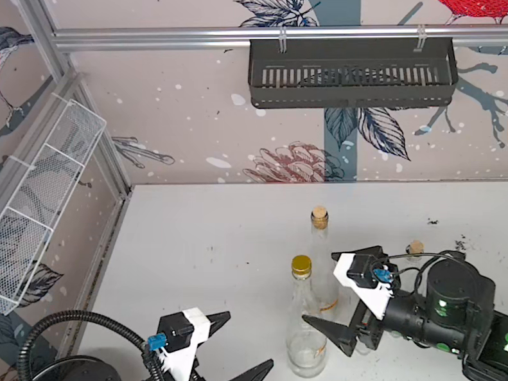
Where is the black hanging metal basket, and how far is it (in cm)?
(283, 73), 95.2 cm
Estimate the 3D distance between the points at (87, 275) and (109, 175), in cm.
26.5
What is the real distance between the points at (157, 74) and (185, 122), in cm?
13.3
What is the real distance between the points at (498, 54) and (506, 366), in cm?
74.6
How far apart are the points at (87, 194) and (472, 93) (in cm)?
94.7
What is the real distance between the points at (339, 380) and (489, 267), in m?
0.440
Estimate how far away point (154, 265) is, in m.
1.087
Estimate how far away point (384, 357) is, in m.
0.926
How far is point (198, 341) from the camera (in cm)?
51.0
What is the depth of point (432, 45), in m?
0.932
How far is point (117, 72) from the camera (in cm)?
102.4
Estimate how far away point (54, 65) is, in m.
0.964
